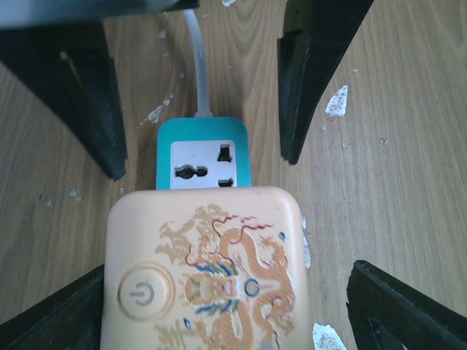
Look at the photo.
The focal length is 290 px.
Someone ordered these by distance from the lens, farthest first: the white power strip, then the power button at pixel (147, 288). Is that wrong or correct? Correct
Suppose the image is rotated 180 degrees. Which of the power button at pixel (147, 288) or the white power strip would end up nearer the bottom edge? The white power strip
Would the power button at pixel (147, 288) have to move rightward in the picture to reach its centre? Yes
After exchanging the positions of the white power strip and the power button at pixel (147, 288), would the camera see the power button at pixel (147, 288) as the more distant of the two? Yes
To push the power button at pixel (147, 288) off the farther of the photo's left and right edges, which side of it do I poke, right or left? Left
